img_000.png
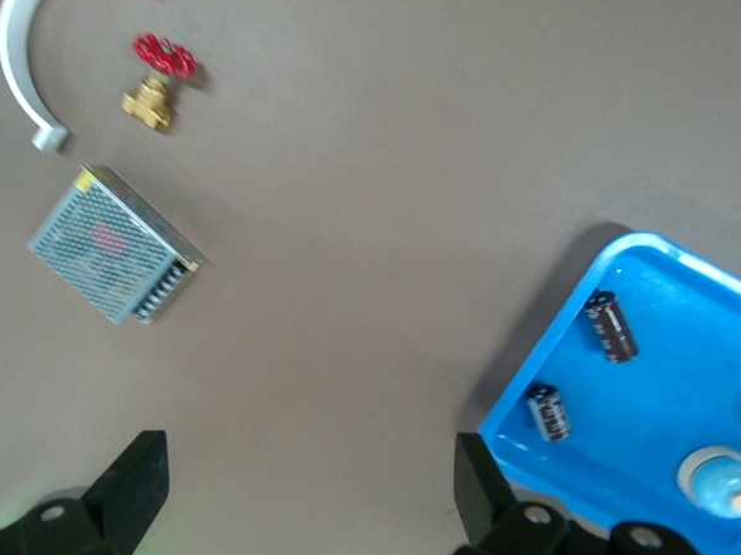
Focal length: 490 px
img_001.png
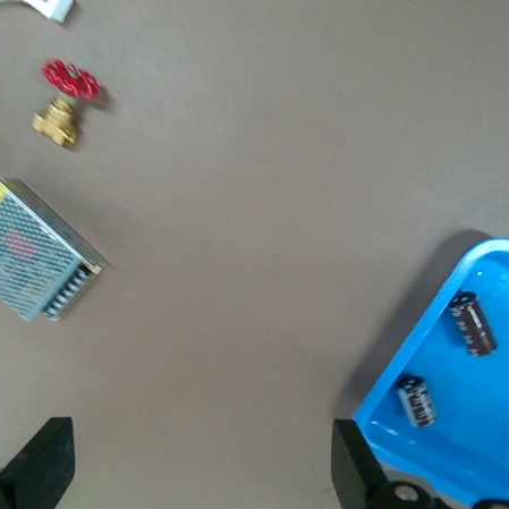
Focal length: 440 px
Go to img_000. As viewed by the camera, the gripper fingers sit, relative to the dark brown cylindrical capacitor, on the left.
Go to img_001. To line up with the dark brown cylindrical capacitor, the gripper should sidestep right.
